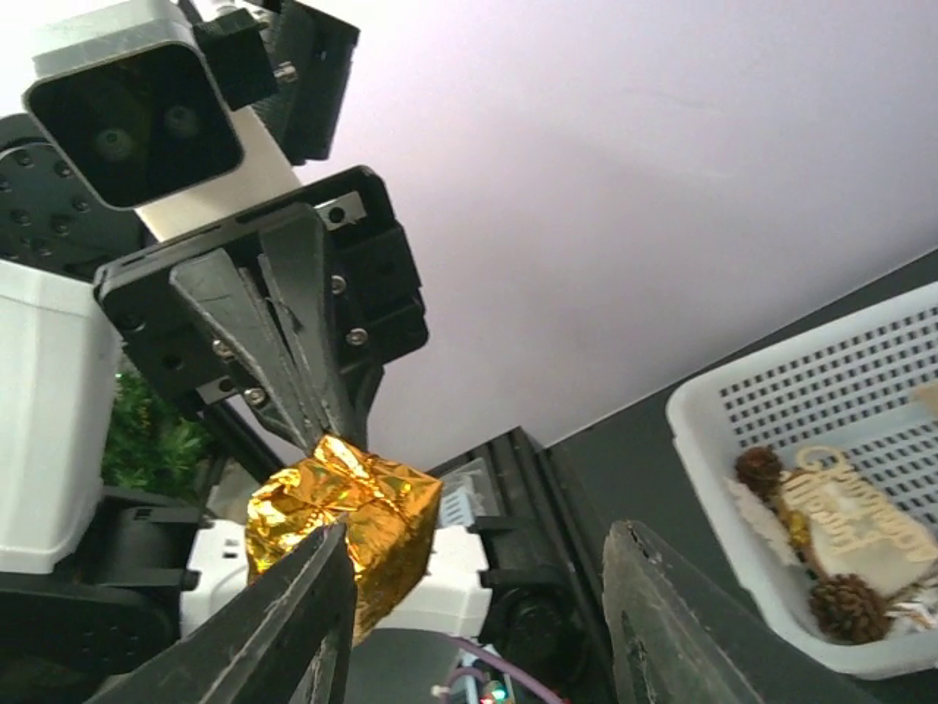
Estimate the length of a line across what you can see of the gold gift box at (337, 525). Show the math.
Actual size ≈ 4.1 cm
Opposite edges: (265, 483), (423, 577)
Apparent size = √((423 − 265)² + (577 − 483)²) = 184 px
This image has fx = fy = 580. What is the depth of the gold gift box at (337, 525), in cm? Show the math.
Distance from the camera = focal length × actual size ÷ apparent size = 580 × 4.1 ÷ 184 = 12.9 cm
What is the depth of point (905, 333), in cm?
47.7
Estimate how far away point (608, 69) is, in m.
0.56
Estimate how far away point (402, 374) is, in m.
0.69
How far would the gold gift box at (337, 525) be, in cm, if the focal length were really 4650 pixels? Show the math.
Distance from the camera = focal length × actual size ÷ apparent size = 4650 × 4.1 ÷ 184 = 103.6 cm
